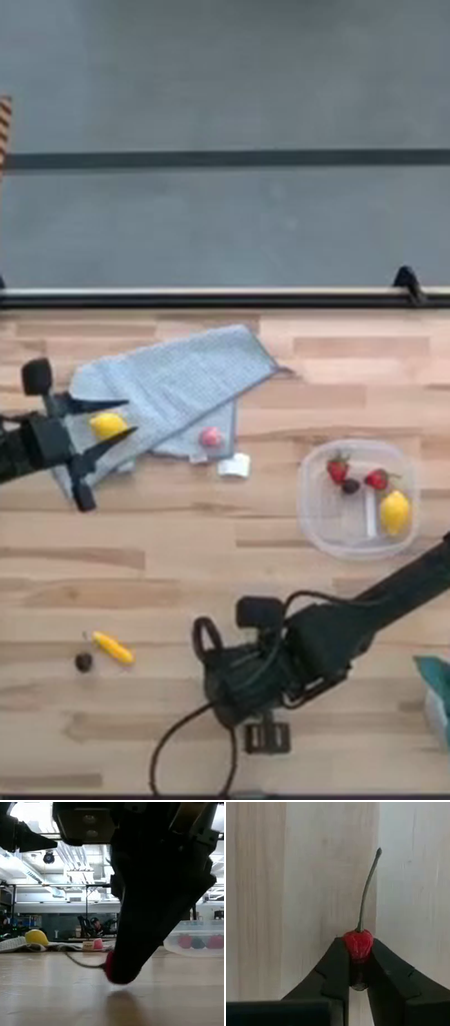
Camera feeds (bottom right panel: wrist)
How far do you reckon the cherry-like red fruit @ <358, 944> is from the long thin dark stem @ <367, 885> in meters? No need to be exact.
About 0.03 m.
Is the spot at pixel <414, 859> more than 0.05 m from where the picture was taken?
Yes.
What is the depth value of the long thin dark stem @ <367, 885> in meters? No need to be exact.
About 0.11 m.
